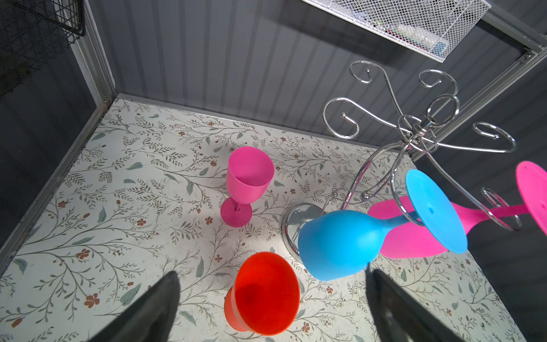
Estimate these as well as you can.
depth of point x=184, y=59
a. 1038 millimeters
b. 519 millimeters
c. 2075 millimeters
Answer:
b.
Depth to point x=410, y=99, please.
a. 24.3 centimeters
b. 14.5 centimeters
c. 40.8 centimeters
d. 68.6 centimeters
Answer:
d.
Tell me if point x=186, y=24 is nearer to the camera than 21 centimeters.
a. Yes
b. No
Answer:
b.
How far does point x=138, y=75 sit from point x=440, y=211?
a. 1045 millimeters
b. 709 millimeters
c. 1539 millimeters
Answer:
b.
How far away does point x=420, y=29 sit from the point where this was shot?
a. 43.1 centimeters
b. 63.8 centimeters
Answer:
a.
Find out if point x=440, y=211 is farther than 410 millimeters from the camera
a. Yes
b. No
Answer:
b.
